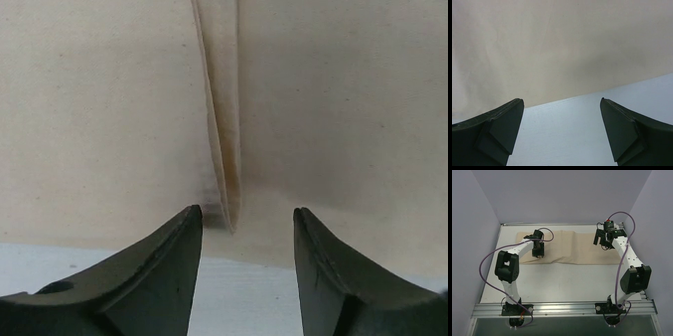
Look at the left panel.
Input: Checking alignment with the cloth at pixel (394, 74): does the arm go left or right?
Output: Relative to my fingers, the cloth at pixel (394, 74) is on my right.
